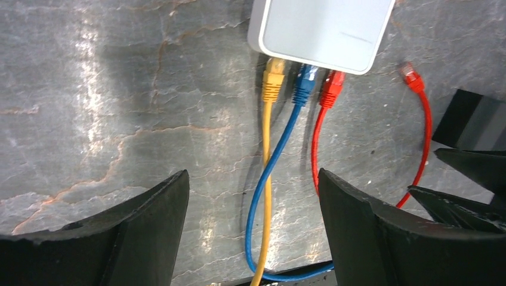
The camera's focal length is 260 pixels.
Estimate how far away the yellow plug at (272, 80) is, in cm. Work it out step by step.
Actual span ~ 1.4 cm
Opposite edges: (263, 78), (281, 82)
Span in pixels = sqrt((281 - 263)**2 + (82 - 78)**2) = 18 px
Depth = focal length * actual span / span in pixels = 260 * 1.4 / 18 = 20.2 cm
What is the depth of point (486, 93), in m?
0.329
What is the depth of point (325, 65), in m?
0.194
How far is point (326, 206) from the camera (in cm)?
13.1
